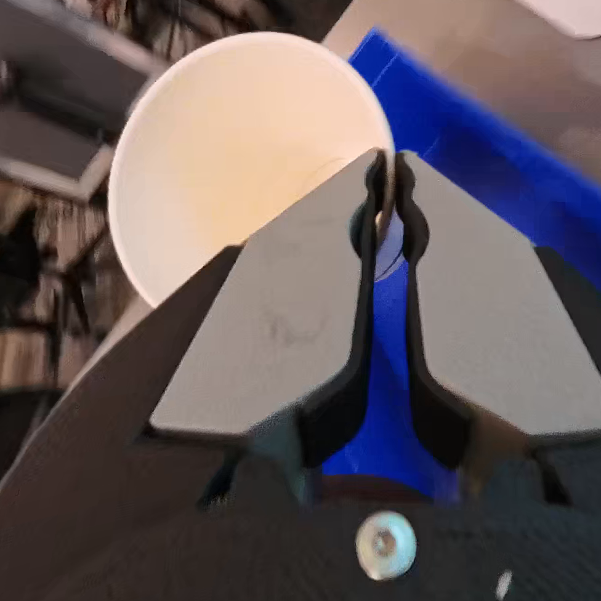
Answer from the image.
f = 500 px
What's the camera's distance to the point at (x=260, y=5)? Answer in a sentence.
Along the camera's viewing axis, the point at (x=260, y=5) is 2477 millimeters out.
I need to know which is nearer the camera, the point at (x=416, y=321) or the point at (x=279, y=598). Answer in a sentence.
Between the point at (x=416, y=321) and the point at (x=279, y=598), the one more in the foreground is the point at (x=279, y=598).
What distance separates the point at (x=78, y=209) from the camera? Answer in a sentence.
From where the picture was taken, the point at (x=78, y=209) is about 3879 millimeters away.
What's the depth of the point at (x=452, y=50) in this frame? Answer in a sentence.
Seen from the camera, the point at (x=452, y=50) lies at a depth of 371 millimeters.
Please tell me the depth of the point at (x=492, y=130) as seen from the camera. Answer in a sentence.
The camera is separated from the point at (x=492, y=130) by 234 millimeters.
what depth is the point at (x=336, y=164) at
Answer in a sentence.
From the lens, the point at (x=336, y=164) is about 156 millimeters away.
